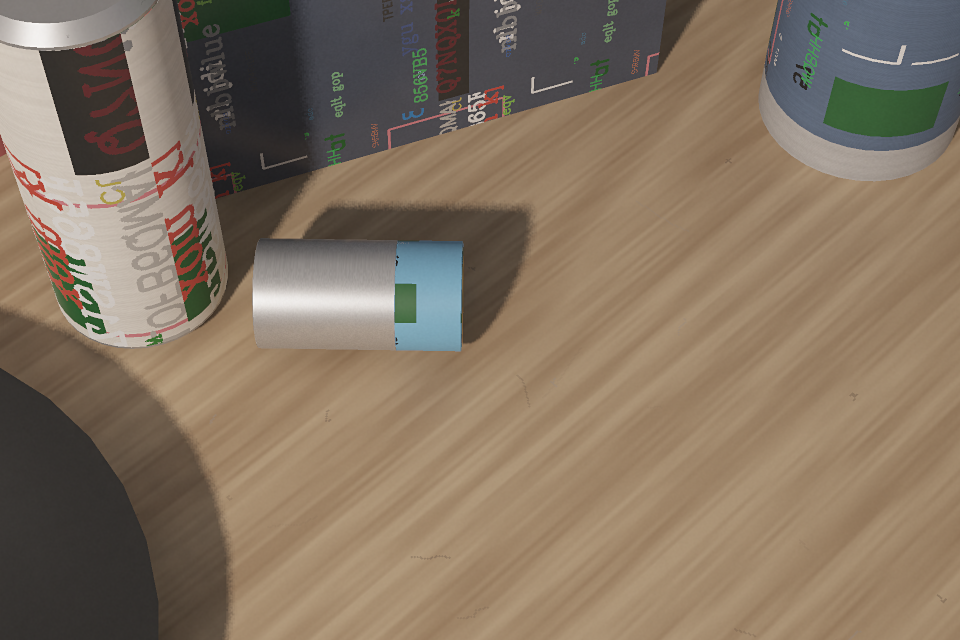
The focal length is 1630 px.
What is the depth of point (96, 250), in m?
0.45
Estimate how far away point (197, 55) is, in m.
0.48
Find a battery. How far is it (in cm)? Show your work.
Location: (358, 294)
Edge pixels: (252, 293), (463, 296)
Size in the image = sqrt((463 - 252)**2 + (296 - 293)**2) = 211 px
Physical size ~ 6.1 cm
Distance from the camera = focal length * physical size / size in the image = 1630 * 6.1 / 211 = 47.1 cm
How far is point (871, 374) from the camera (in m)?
0.49
